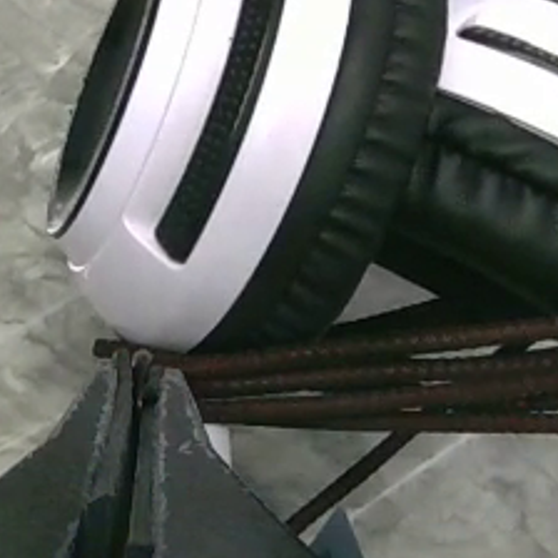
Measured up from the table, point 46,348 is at zero centimetres.
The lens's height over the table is twenty-eight centimetres.
